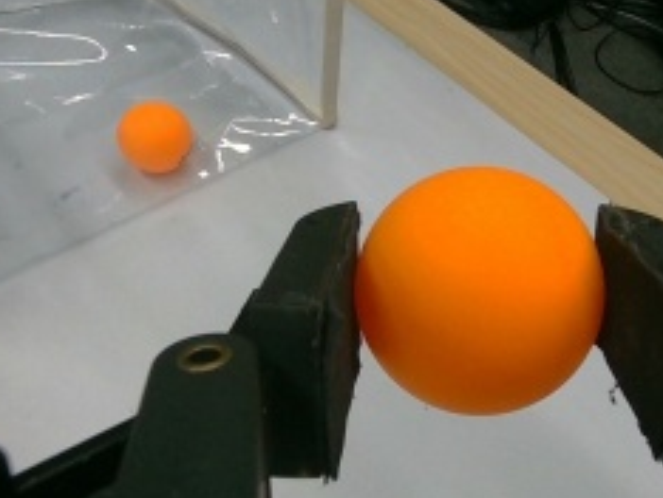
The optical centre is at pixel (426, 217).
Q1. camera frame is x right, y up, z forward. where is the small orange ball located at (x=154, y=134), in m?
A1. (-0.149, 0.045, 0.337)

